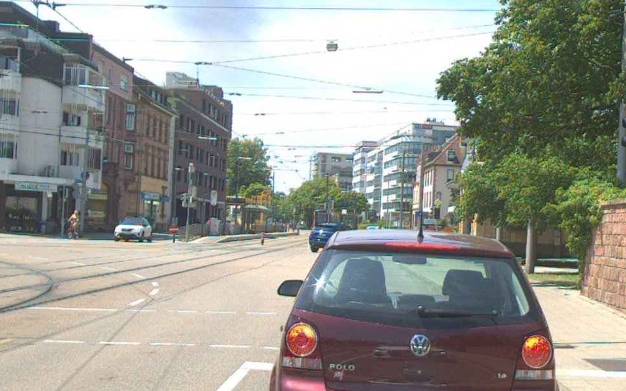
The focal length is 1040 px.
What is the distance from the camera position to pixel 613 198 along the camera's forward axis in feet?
71.5

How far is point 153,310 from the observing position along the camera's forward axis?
690 inches

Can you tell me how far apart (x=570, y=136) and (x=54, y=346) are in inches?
936

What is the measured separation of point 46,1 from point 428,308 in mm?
16531

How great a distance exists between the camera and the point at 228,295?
850 inches

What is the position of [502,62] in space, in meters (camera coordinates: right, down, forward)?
(4.91, -3.31, 26.71)

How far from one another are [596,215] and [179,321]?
9888 millimetres

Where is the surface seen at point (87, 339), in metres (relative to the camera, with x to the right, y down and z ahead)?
(-2.81, 1.71, 13.24)

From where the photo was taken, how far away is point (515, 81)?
25.9 meters

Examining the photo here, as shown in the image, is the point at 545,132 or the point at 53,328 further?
the point at 545,132

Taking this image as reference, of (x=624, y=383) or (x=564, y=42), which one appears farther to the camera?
(x=564, y=42)

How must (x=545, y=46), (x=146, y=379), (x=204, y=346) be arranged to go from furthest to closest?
(x=545, y=46) → (x=204, y=346) → (x=146, y=379)

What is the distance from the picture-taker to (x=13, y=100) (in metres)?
72.6

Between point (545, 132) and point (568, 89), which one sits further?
point (545, 132)

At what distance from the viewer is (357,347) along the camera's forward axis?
17.6 ft

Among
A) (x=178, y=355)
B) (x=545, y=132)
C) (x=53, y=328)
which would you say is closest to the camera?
(x=178, y=355)

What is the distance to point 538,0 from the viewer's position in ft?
78.7

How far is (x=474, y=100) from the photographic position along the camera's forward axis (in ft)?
93.2

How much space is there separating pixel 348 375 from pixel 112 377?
5167 mm

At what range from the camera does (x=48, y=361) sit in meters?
11.1

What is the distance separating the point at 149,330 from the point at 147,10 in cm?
905

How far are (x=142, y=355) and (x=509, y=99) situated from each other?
16.6 meters

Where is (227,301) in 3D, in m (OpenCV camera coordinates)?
(-1.60, 1.92, 19.80)
